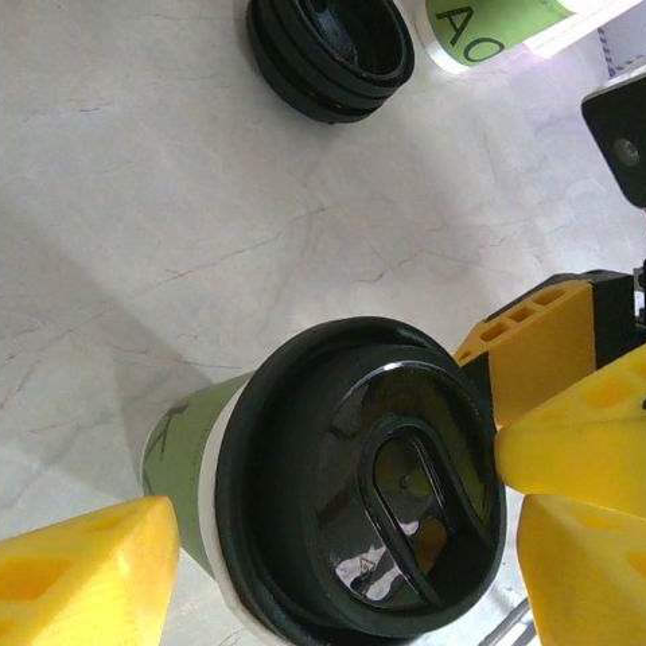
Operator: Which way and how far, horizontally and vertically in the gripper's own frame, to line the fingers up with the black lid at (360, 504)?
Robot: Right by 0.4 cm / down by 2.9 cm.
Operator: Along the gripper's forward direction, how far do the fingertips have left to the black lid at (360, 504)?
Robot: 3.4 cm.
